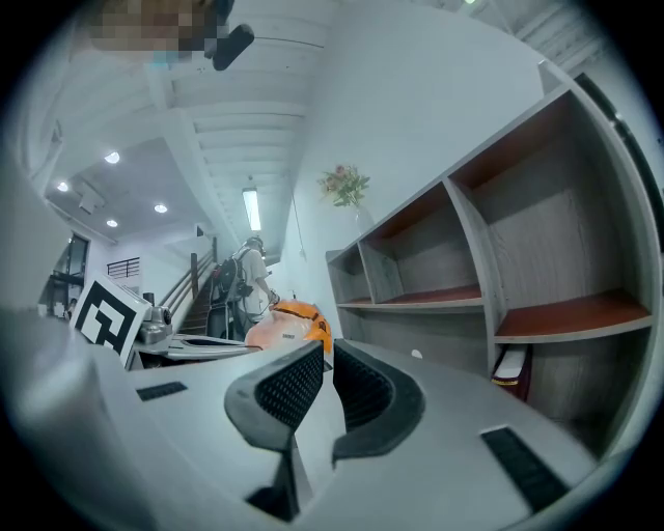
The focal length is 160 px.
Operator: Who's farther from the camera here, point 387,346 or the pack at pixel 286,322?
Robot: Point 387,346
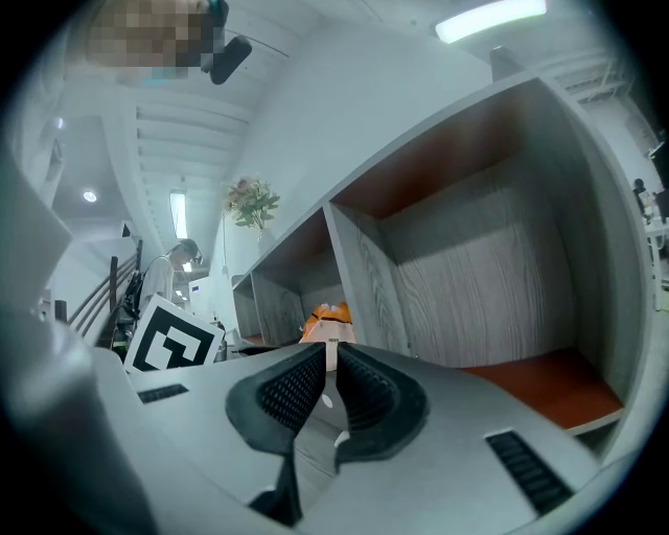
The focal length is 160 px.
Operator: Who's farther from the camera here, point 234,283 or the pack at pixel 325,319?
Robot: Point 234,283
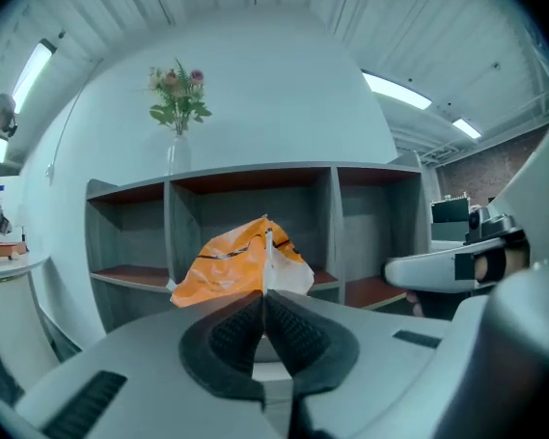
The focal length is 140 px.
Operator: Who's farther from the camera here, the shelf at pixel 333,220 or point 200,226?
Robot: Point 200,226
